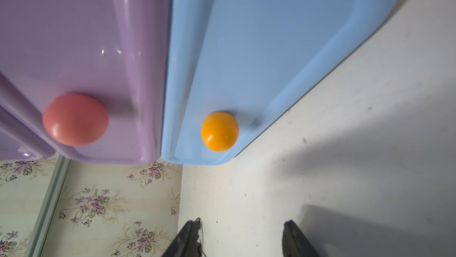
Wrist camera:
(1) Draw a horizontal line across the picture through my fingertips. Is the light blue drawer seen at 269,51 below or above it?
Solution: Above
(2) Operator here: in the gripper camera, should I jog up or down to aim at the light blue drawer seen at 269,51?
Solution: Up
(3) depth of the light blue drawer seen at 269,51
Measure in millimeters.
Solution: ~70 millimetres
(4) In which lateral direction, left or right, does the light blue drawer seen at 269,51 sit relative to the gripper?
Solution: Right
